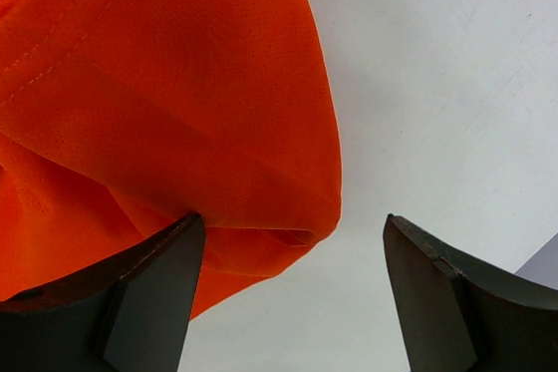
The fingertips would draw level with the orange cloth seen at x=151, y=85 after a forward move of 3.1 cm.
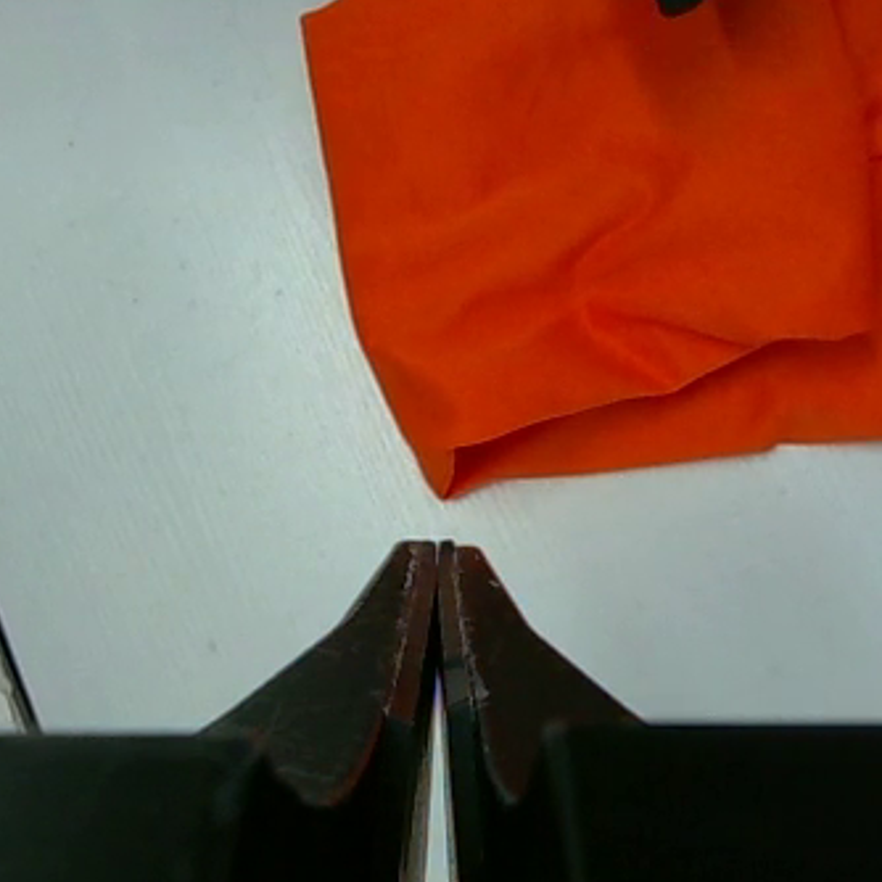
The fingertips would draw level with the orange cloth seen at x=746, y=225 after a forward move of 18.6 cm.
